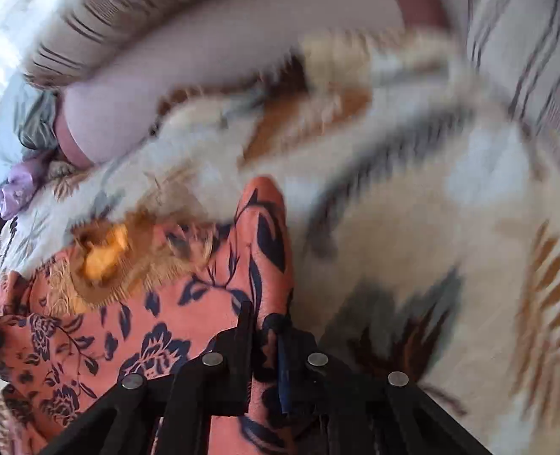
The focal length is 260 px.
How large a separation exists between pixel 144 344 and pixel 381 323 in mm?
168

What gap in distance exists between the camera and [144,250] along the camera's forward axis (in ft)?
0.687

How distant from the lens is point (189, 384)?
6.3 cm

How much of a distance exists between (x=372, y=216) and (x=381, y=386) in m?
0.121

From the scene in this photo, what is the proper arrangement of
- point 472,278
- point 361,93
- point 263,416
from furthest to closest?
point 361,93, point 472,278, point 263,416

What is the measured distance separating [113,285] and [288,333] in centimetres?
18.9

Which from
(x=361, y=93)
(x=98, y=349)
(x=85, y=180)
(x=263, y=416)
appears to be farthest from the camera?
(x=85, y=180)

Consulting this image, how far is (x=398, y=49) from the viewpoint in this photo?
232 mm

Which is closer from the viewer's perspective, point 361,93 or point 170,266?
point 170,266

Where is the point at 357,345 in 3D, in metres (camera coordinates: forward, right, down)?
(0.130, 0.044, 0.065)

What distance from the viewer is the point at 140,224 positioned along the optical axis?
23.4 cm

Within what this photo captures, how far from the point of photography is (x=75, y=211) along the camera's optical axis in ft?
1.069

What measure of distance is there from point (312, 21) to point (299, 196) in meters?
0.249

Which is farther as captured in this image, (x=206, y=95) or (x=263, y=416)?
(x=206, y=95)

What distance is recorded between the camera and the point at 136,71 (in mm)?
294

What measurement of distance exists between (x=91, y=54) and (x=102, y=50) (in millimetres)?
18

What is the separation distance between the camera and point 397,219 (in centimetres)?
16.1

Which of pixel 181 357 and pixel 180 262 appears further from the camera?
pixel 180 262

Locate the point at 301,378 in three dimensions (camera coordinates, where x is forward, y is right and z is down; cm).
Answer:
(7.5, 0.8, 4.9)

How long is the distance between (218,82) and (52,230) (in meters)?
0.377

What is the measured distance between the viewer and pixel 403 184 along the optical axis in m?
0.174

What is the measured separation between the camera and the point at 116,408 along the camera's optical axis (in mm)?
49

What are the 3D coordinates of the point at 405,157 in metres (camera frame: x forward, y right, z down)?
(0.187, 0.101, -0.056)
